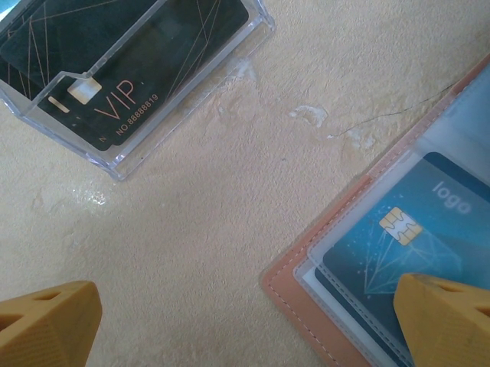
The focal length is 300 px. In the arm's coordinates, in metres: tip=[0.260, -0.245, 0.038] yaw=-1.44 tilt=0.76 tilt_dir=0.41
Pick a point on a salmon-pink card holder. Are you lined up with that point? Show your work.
Salmon-pink card holder: pixel (300, 306)
Spot straight below the gripper: (259, 285)
Gap right in the picture ≈ 0.015 m
Gap up in the picture ≈ -0.006 m
Picture right, in the arm's axes = (cos(yaw), sin(yaw)) = (cos(-1.44), sin(-1.44)) = (0.130, -0.991)
Picture up, in the arm's axes = (-sin(yaw), cos(yaw)) = (0.991, 0.130)
Move = gap right × picture right + gap up × picture up = 0.015 × (0.130, -0.991) + (-0.006) × (0.991, 0.130) = (-0.004, -0.016) m
Target = tip + move = (0.260, -0.245) + (-0.004, -0.016) = (0.256, -0.261) m
Distance to move = √((-0.004)² + (-0.016)²) = 0.016 m
Lined up (within 0.02 m)? 0.016 < 0.02, so yes
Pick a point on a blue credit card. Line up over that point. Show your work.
Blue credit card: pixel (417, 248)
Spot straight below the gripper: (259, 285)
Gap right in the picture ≈ 0.055 m
Gap up in the picture ≈ 0.013 m
Picture right, in the arm's axes = (cos(yaw), sin(yaw)) = (cos(-1.44), sin(-1.44)) = (0.130, -0.991)
Picture up, in the arm's axes = (-sin(yaw), cos(yaw)) = (0.991, 0.130)
Move = gap right × picture right + gap up × picture up = 0.055 × (0.130, -0.991) + 0.013 × (0.991, 0.130) = (0.020, -0.053) m
Target = tip + move = (0.260, -0.245) + (0.020, -0.053) = (0.280, -0.298) m
Distance to move = √(0.020² + (-0.053)²) = 0.057 m
Lined up before moving (within 0.02 m)? 0.057 ≥ 0.02, so no
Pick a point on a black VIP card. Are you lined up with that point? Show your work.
Black VIP card: pixel (115, 68)
Spot straight below the gripper: (259, 285)
Gap right in the picture ≈ -0.052 m
Gap up in the picture ≈ 0.085 m
Picture right, in the arm's axes = (cos(yaw), sin(yaw)) = (cos(-1.44), sin(-1.44)) = (0.130, -0.991)
Picture up, in the arm's axes = (-sin(yaw), cos(yaw)) = (0.991, 0.130)
Move = gap right × picture right + gap up × picture up = -0.052 × (0.130, -0.991) + 0.085 × (0.991, 0.130) = (0.077, 0.063) m
Target = tip + move = (0.260, -0.245) + (0.077, 0.063) = (0.337, -0.182) m
Distance to move = √(0.077² + 0.063²) = 0.099 m
Lined up (within 0.02 m)? 0.099 ≥ 0.02, so no
